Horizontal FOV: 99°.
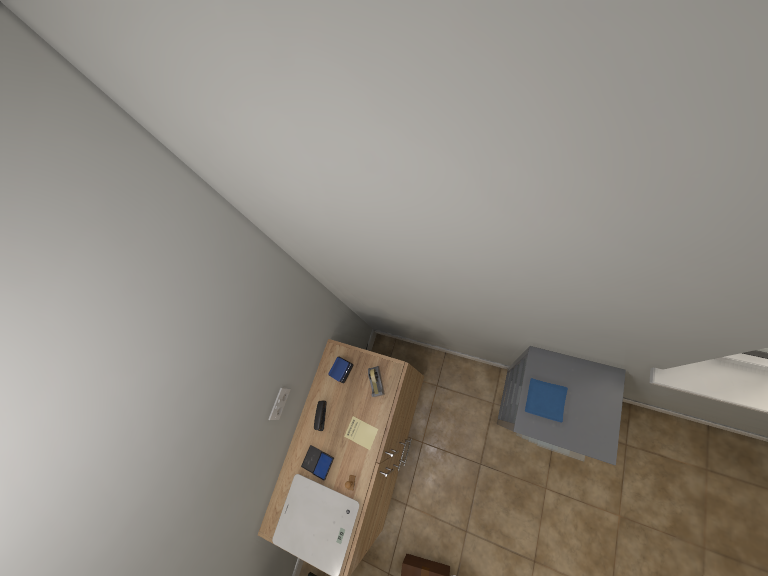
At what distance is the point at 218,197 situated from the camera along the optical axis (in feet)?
3.195

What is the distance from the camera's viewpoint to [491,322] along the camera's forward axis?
137.3cm

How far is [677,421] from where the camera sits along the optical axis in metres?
2.011

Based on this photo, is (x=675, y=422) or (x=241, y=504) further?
(x=675, y=422)

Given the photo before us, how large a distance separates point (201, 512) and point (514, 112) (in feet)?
5.068

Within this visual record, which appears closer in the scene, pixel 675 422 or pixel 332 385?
pixel 332 385

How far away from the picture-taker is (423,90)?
0.433 meters

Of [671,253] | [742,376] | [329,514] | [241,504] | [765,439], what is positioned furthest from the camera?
[765,439]

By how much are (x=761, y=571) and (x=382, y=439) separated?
2.118m

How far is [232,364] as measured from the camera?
1.182 metres

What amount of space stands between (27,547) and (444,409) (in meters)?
2.047

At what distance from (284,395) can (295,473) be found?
17.64 inches

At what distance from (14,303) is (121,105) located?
1.446ft

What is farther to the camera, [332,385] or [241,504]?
[332,385]

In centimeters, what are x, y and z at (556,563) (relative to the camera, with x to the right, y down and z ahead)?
(100.7, 160.8, 191.4)

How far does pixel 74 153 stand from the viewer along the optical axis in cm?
64.1

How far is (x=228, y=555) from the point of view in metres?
1.411

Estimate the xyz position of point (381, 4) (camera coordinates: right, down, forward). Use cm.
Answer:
(-0.3, -30.3, 35.0)

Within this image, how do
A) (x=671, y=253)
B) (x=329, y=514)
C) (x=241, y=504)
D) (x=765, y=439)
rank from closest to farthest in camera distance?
(x=671, y=253), (x=241, y=504), (x=329, y=514), (x=765, y=439)

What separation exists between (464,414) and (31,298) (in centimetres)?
225.1

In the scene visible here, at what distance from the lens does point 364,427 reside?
1.653 meters

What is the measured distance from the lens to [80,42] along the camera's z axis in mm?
548

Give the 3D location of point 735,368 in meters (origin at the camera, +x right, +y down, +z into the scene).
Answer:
(1.291, 0.296, 1.205)
